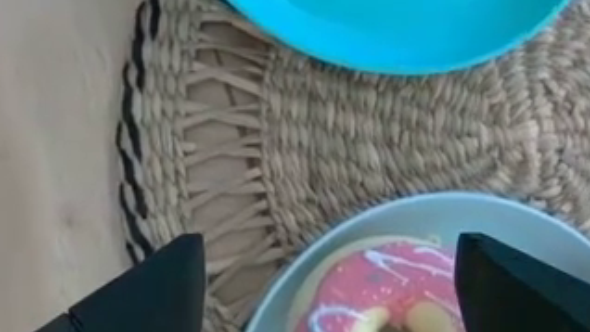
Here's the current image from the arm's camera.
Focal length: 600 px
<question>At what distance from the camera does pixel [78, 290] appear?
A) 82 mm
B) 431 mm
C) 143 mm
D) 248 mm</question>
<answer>D)</answer>
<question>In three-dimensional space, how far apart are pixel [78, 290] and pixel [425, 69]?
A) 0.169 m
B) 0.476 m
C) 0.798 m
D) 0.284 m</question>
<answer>A)</answer>
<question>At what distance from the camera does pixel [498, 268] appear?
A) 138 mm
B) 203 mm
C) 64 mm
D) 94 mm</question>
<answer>D)</answer>
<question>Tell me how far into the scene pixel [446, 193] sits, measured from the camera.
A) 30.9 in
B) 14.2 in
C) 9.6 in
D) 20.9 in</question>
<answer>C)</answer>
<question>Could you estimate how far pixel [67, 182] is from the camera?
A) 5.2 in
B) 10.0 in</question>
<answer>B)</answer>
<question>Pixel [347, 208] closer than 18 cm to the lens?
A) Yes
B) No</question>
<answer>B)</answer>
